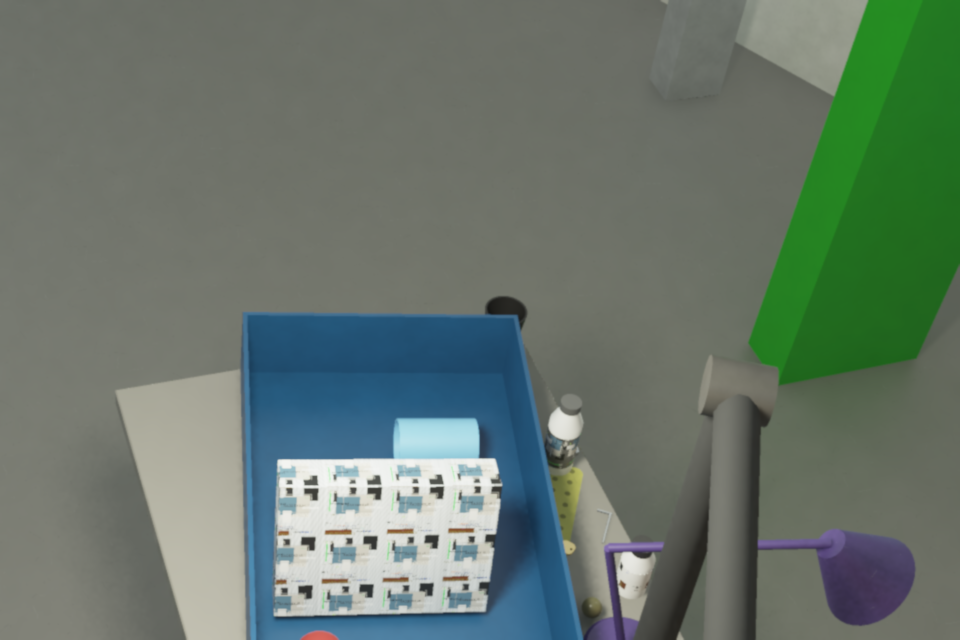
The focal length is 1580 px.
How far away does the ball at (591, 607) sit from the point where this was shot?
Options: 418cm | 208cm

208cm

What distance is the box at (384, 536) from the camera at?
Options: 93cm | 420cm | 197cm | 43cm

197cm

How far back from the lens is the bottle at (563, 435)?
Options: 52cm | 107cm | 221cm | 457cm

221cm

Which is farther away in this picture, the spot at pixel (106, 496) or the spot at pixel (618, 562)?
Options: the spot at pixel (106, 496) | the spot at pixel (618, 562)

the spot at pixel (106, 496)

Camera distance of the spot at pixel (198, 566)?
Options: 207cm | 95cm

207cm

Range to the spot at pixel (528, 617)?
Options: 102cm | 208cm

208cm

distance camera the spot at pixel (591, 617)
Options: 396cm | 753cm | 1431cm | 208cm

208cm

